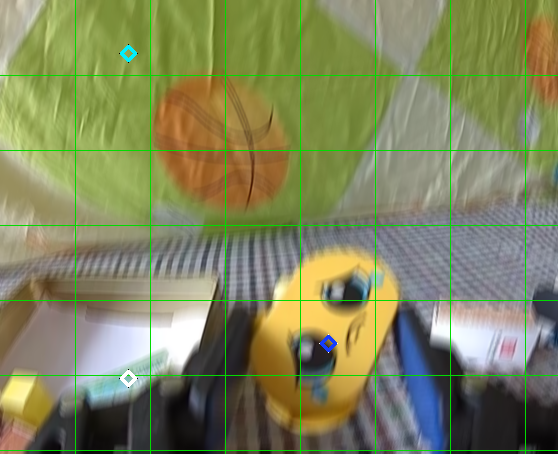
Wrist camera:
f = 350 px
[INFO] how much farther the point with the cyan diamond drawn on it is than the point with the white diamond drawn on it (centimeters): 14.0
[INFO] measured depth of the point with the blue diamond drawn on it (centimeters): 10.1
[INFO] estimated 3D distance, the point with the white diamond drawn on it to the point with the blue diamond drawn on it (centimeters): 14.7
